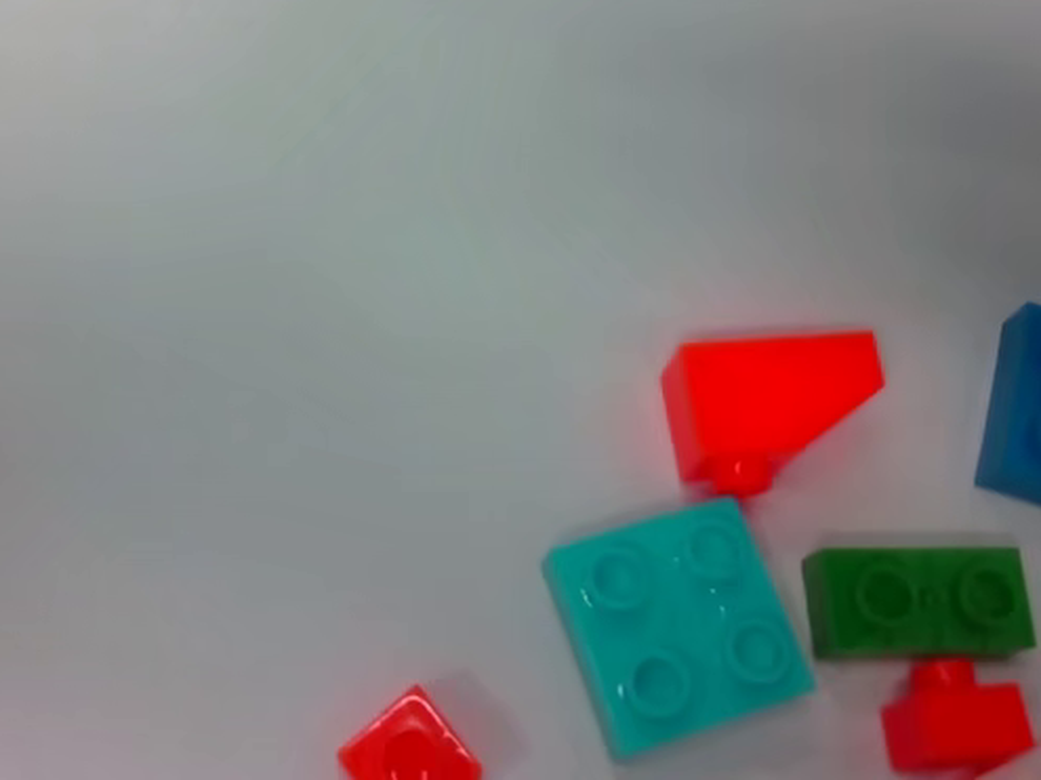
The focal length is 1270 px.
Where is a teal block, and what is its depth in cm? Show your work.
Pixel: (669, 610)
Edge pixels: (576, 658), (772, 588)
Apparent size = √((772 − 576)² + (658 − 588)²) = 208 px
Actual size ≈ 3.1 cm
Depth = focal length × actual size ÷ apparent size = 1270 × 3.1 ÷ 208 = 18.9 cm
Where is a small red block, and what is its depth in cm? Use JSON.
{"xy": [951, 722], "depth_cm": 18.0}
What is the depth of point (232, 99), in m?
0.23
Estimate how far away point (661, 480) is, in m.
0.20
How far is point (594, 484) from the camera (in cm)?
20.4
